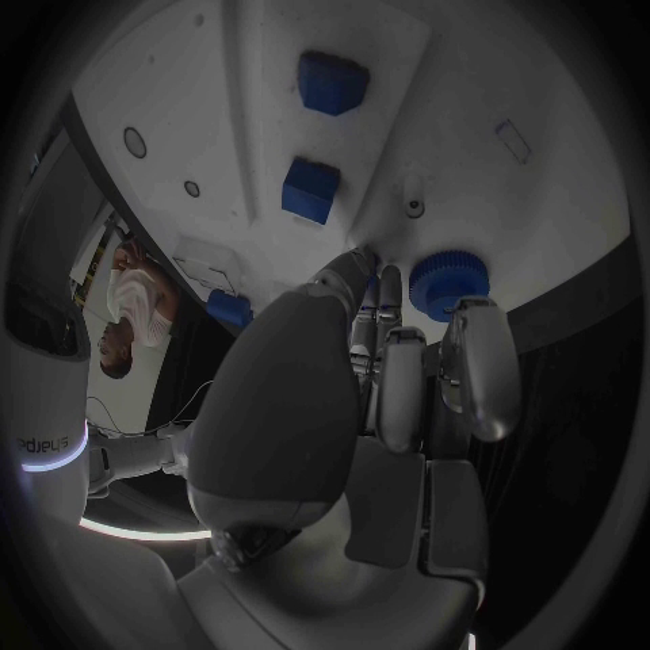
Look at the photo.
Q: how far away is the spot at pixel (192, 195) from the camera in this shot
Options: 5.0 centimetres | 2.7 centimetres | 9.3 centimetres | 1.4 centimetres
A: 9.3 centimetres
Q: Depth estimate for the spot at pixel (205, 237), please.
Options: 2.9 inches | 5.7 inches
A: 5.7 inches
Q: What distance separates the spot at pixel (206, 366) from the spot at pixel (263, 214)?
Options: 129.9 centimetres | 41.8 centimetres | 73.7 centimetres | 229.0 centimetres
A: 129.9 centimetres
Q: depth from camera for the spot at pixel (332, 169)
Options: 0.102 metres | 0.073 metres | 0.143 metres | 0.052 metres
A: 0.073 metres
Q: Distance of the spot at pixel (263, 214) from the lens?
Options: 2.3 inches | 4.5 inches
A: 4.5 inches
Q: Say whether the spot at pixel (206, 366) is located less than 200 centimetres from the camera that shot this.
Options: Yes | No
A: Yes
